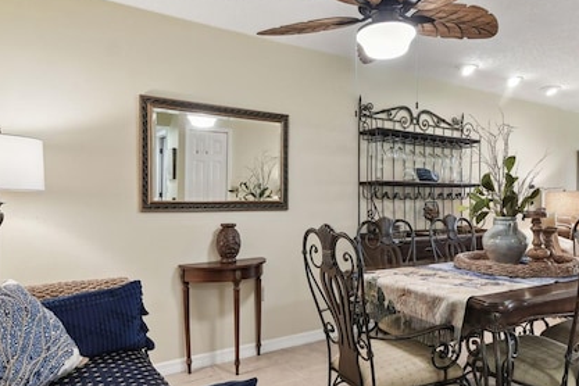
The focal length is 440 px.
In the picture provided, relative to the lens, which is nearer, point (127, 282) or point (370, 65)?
point (127, 282)

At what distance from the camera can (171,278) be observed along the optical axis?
3.23 meters

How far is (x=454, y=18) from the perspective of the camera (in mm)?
2155

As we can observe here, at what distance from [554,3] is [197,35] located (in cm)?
250

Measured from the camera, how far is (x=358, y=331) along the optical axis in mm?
1732

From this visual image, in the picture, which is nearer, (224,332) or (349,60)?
(224,332)

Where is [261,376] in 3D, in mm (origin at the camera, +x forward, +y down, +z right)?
(3022, 1277, -180)

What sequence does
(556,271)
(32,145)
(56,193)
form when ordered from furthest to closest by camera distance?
(56,193) → (32,145) → (556,271)

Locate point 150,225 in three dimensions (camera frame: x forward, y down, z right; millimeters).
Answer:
(3187, 233, -946)

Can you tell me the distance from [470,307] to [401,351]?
44 cm

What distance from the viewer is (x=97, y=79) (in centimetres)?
306

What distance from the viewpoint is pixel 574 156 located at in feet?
19.1

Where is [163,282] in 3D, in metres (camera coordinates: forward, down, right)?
(3.20, 0.64, -0.87)

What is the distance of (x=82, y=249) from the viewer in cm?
298

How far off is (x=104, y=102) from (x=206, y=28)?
0.93 metres

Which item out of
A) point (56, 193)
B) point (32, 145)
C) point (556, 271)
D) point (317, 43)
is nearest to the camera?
point (556, 271)

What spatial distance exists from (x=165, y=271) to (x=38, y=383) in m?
1.62

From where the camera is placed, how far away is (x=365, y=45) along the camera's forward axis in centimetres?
218

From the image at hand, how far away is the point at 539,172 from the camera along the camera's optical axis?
5.43 metres

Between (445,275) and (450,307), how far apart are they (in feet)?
1.70

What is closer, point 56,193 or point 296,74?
point 56,193

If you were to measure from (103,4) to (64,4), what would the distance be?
22 cm

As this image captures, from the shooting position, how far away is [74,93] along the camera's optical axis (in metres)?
2.99
